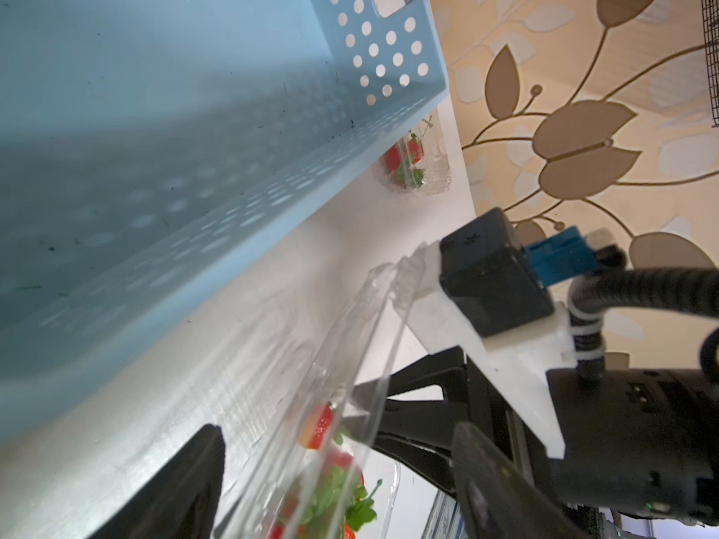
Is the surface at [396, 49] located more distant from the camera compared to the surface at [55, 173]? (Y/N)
Y
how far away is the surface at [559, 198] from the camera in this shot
22.6 inches
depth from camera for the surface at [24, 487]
3.5 inches
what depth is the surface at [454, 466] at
3.8 inches
